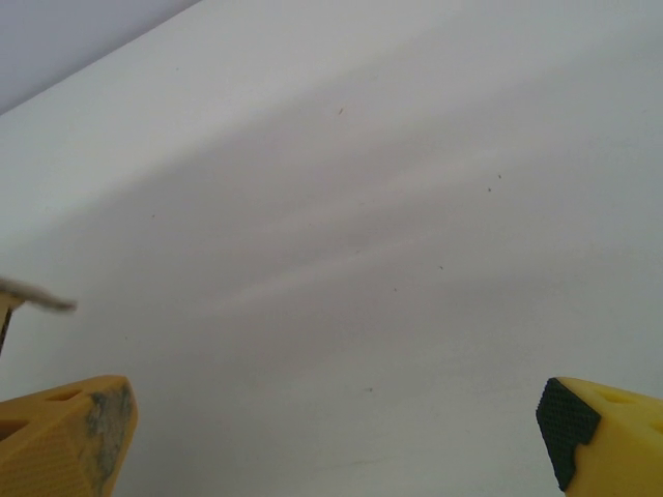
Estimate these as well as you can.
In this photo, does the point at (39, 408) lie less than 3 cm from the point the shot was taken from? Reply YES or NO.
NO
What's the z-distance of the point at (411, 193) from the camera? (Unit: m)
About 0.25 m
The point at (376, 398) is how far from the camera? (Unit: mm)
About 206 mm
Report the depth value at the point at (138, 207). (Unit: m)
About 0.35 m
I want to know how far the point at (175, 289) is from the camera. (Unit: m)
About 0.29 m
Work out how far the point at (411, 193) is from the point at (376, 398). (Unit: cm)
About 12 cm
